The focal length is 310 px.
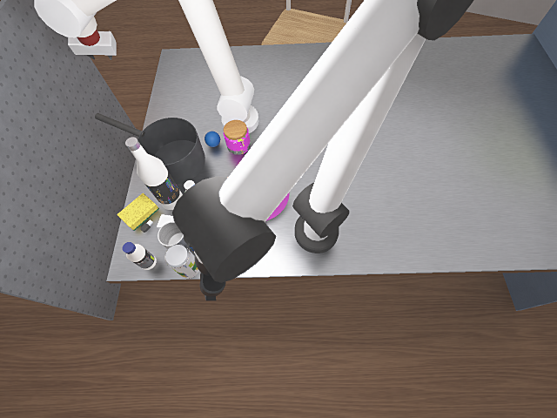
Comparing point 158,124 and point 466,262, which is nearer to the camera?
point 466,262

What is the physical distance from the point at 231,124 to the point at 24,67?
754 millimetres

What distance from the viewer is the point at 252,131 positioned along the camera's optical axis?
115.2cm

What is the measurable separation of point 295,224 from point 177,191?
390 millimetres

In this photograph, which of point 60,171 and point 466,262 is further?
point 60,171

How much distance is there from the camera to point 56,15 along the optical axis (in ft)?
2.535

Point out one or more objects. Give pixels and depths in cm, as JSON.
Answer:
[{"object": "bottle", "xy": [139, 255], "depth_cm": 84.2}, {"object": "jar", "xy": [237, 137], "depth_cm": 102.7}, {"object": "pot", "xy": [169, 144], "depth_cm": 113.6}, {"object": "sponge", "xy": [137, 212], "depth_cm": 97.8}]

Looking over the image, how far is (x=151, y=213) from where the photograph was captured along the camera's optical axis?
3.288ft

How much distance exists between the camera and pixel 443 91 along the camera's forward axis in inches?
48.04

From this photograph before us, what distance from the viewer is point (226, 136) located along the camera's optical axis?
1.036 meters

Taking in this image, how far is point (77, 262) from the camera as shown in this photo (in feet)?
4.309

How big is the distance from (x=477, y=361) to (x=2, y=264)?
193.2 centimetres

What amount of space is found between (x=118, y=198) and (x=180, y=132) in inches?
30.51

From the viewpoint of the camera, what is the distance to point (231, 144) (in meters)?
1.055

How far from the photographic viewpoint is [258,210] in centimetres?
40.4

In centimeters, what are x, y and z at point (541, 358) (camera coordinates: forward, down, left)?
(142.6, 69.5, -122.6)

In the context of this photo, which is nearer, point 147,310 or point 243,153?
point 243,153

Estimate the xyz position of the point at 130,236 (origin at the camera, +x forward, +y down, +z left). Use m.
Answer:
(0.977, 0.087, 0.473)
